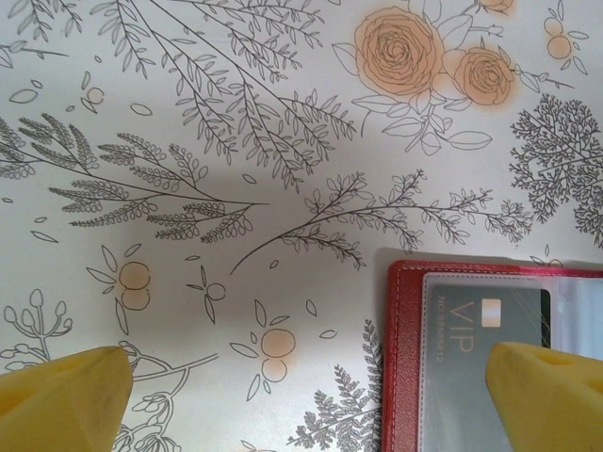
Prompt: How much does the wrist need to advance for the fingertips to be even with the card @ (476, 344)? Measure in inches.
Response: 1.6 inches

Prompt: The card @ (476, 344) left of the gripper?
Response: Nope

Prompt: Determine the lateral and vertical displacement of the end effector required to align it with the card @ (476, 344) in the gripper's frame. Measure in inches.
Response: Right by 2.6 inches, down by 1.3 inches

